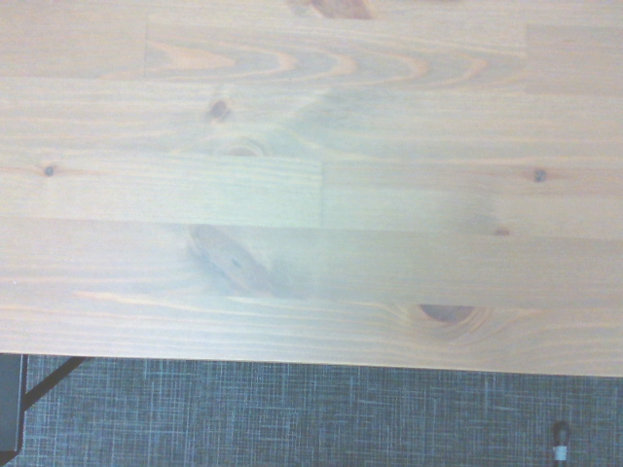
**Tell me the distance from the camera to the spot at pixel (95,218). Measure in centimetres. No need to be exact.**
36

**How far away does the spot at pixel (20,251) sit from the point where this was shot (centimetres)? No need to be exact.**
36

**the depth at the spot at pixel (545,409) (centimetres)? No need to be exact.**
106

